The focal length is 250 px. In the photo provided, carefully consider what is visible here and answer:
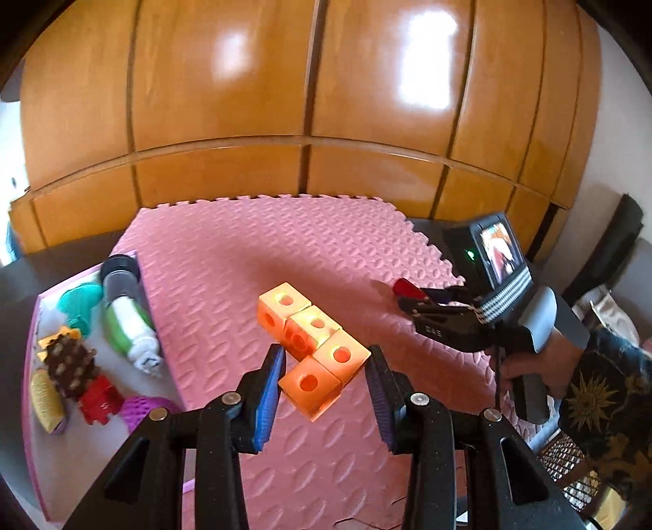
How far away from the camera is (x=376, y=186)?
569 mm

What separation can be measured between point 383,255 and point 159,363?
1.100 feet

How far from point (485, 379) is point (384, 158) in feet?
1.65

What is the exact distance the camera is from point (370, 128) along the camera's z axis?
46.7 cm

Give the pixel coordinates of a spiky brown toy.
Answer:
(71,365)

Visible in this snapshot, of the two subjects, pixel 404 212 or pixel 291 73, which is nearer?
pixel 291 73

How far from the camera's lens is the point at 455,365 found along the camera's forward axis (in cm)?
23.8

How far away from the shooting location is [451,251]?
6.93 inches

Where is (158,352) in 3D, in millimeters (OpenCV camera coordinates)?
(-141, 58, 174)

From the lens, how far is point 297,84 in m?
0.37

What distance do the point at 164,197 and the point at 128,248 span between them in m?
0.18

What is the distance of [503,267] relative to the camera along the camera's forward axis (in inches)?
6.29

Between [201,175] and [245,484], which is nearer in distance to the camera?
[245,484]

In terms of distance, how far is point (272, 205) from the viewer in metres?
0.47

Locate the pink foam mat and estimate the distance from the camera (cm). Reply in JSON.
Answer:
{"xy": [229, 261], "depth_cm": 32.4}

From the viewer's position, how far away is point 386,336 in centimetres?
26.2

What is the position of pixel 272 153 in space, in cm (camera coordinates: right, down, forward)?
(-10.5, -27.0, 45.8)

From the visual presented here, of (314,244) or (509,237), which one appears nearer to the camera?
(509,237)

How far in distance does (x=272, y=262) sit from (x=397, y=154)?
416 millimetres

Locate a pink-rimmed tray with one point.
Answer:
[33,358]

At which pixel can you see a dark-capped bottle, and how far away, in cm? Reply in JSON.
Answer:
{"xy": [122, 286], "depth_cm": 20.2}
